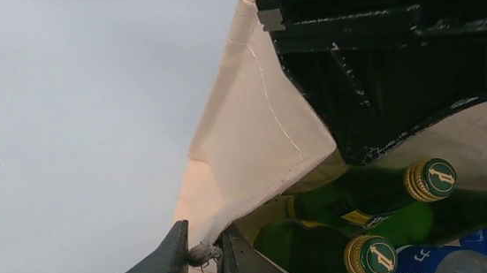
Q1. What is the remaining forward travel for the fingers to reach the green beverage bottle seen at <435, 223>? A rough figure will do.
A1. Approximately 0.07 m.

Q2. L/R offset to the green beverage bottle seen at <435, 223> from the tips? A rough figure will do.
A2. 0.18 m to the right, approximately.

